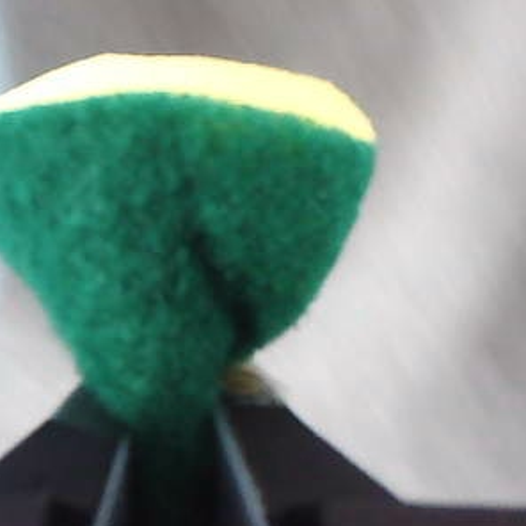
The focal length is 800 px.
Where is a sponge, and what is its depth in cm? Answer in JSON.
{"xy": [169, 196], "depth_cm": 9.4}
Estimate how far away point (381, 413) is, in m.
0.25
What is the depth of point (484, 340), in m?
0.25
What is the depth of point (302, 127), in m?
0.10
